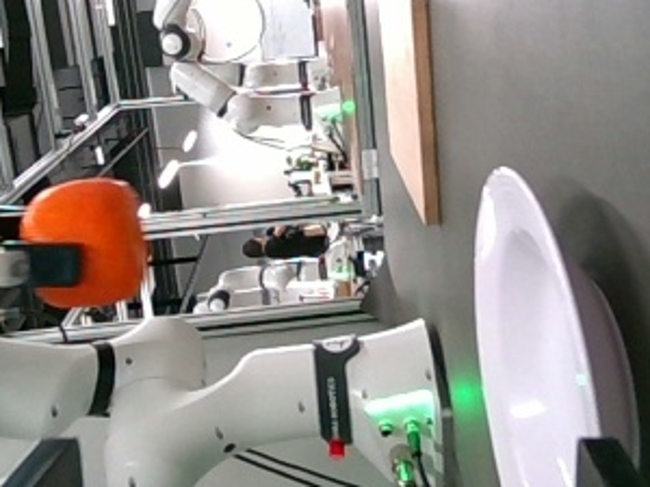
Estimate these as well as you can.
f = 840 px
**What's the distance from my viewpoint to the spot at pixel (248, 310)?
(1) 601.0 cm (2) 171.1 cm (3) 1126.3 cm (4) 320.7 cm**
(2) 171.1 cm

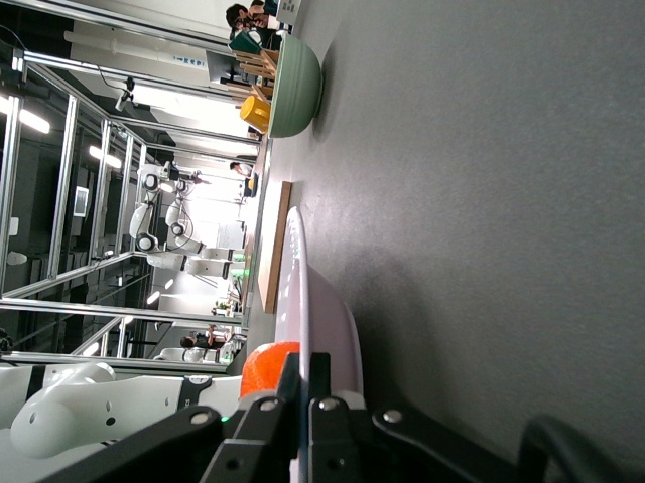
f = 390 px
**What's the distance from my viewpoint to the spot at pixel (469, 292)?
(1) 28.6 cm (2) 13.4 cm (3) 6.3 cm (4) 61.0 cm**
(2) 13.4 cm

